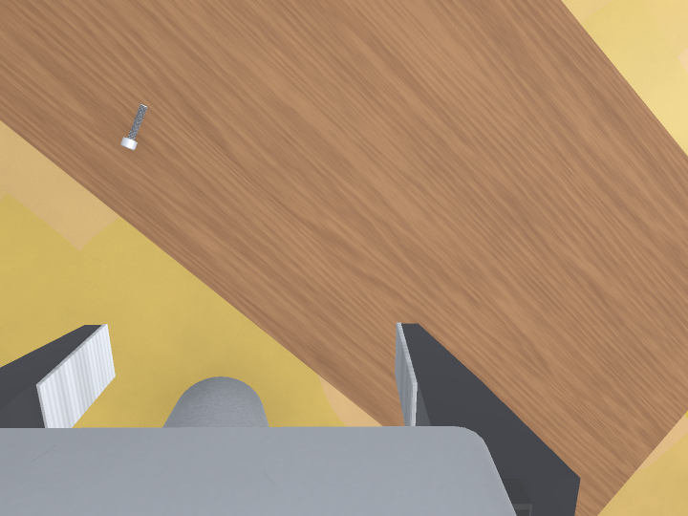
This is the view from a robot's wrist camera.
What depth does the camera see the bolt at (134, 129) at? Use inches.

~8.8 inches

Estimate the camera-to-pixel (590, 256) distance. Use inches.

~11.1 inches

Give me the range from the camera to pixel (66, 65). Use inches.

~8.6 inches

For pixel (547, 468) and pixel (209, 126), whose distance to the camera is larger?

pixel (209, 126)

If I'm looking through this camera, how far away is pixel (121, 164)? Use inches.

~9.0 inches

